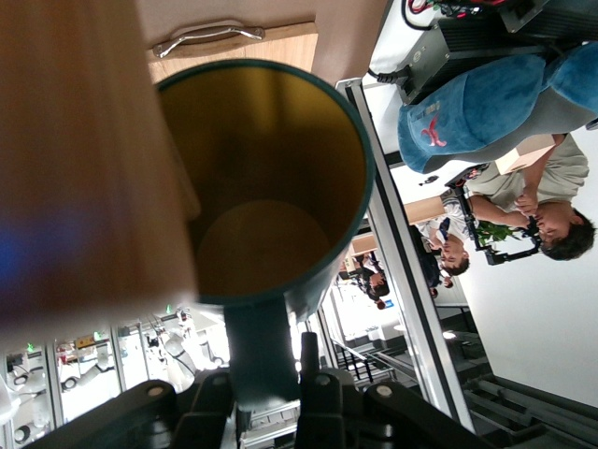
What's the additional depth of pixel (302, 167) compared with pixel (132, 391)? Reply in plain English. Depth difference is 1.3 in.
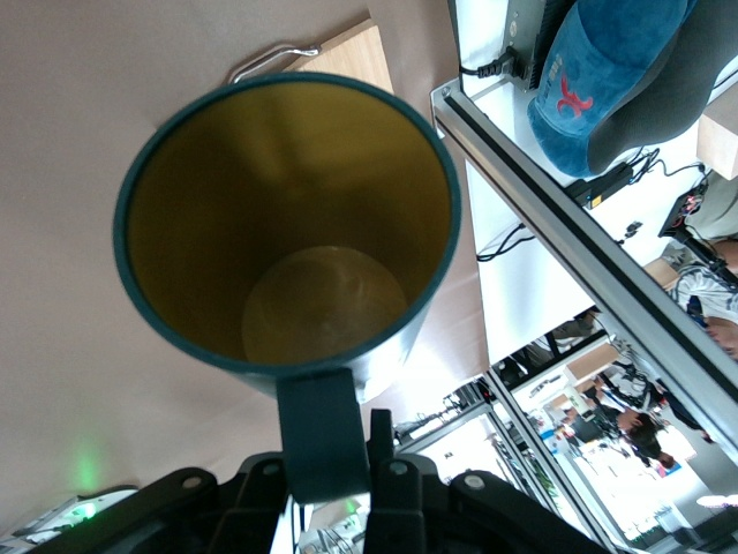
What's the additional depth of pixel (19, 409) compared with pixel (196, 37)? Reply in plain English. Depth difference is 10.3 in.
